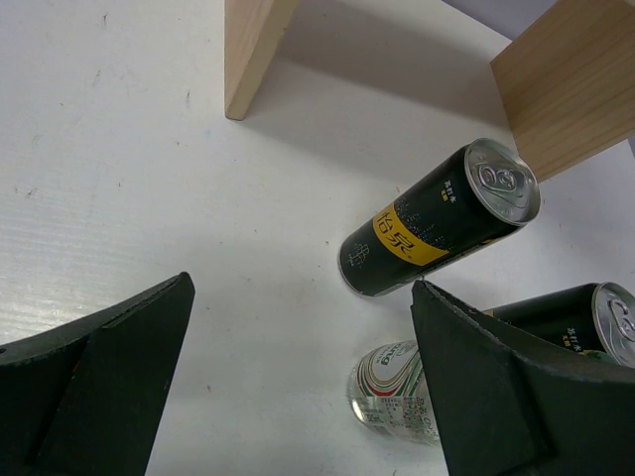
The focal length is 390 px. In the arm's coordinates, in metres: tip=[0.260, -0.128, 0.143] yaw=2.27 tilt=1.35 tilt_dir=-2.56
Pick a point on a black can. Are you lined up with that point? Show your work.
Black can: at (481, 195)
Spot straight below the gripper: (215, 340)
Gap right in the picture ≈ 0.091 m
Gap up in the picture ≈ 0.059 m
Picture right, in the arm's axes = (cos(yaw), sin(yaw)) = (cos(2.27), sin(2.27)) = (-0.644, 0.765)
Picture up, in the arm's axes = (-sin(yaw), cos(yaw)) = (-0.765, -0.644)
Move = gap right × picture right + gap up × picture up = 0.091 × (-0.644, 0.765) + 0.059 × (-0.765, -0.644) = (-0.104, 0.032) m
Target = tip + move = (0.260, -0.128) + (-0.104, 0.032) = (0.156, -0.096) m
Length of the move = √((-0.104)² + 0.032²) = 0.109 m
Lined up (within 0.02 m)? 0.109 ≥ 0.02, so no
